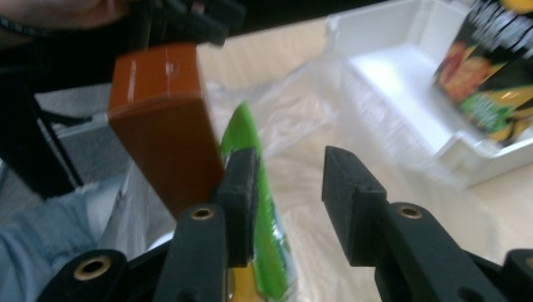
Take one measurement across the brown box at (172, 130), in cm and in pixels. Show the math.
Actual size ≈ 4.7 cm
Endpoints: (122, 142), (209, 122)
Apparent size = √((209 - 122)² + (142 - 122)²) = 89 px
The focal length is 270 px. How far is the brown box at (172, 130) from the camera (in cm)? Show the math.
Distance from the camera = focal length × actual size / apparent size = 270 × 4.7 / 89 = 14.3 cm
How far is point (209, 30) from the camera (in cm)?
27.3
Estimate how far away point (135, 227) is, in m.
0.257
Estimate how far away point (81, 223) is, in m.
0.360
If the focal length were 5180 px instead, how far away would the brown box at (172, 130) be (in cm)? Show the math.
Distance from the camera = focal length × actual size / apparent size = 5180 × 4.7 / 89 = 273.6 cm
